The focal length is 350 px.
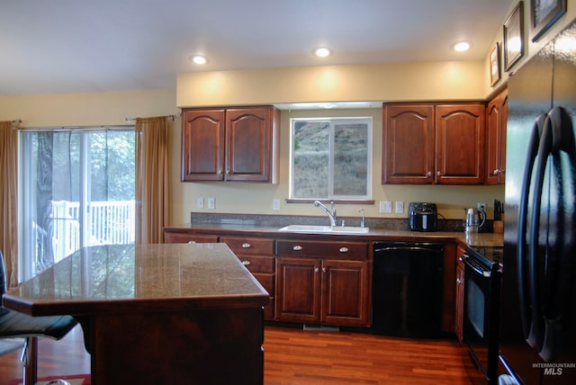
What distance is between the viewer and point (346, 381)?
221cm

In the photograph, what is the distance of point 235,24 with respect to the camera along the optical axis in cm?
261

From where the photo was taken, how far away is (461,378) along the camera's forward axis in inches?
89.5

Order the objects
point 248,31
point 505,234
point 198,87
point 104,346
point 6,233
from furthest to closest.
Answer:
point 6,233 > point 198,87 > point 248,31 > point 505,234 > point 104,346

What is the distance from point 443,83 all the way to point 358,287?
1.90 m

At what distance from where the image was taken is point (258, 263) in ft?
9.96

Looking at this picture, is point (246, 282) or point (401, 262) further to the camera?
point (401, 262)

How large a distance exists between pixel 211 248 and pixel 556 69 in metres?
1.72

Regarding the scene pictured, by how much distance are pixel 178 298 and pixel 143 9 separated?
2.20 m

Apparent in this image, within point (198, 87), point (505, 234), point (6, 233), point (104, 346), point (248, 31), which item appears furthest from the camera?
point (6, 233)

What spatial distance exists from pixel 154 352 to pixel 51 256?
3.88 metres

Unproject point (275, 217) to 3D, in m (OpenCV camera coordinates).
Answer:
(-0.13, 0.26, 3.60)

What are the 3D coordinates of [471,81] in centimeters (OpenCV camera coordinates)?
(157, -95, 298)

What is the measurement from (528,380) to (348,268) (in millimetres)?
1824

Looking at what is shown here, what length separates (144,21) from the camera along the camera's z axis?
259 centimetres

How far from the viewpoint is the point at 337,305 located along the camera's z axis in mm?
2914

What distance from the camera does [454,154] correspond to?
2.99m

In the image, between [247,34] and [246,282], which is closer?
[246,282]

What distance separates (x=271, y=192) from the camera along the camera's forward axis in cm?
362

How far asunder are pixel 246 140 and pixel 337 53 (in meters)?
1.13

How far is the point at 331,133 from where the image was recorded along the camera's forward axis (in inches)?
139

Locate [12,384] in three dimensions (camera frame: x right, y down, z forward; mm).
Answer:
(-1689, 1176, 2125)

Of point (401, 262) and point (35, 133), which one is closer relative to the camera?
point (401, 262)
